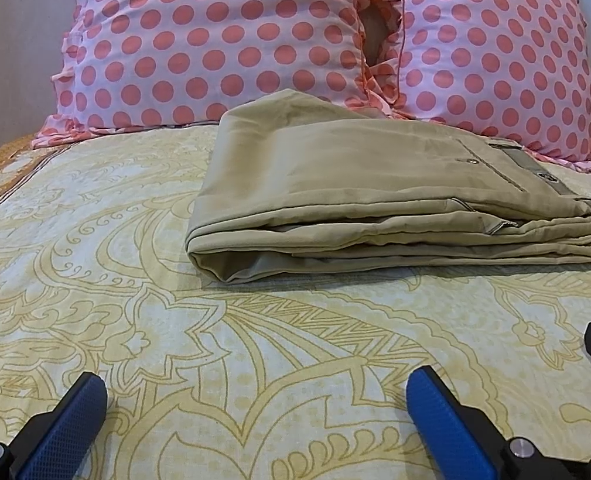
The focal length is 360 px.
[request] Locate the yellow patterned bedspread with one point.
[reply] [200, 359]
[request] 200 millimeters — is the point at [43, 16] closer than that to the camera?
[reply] No
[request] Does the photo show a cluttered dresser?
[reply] No
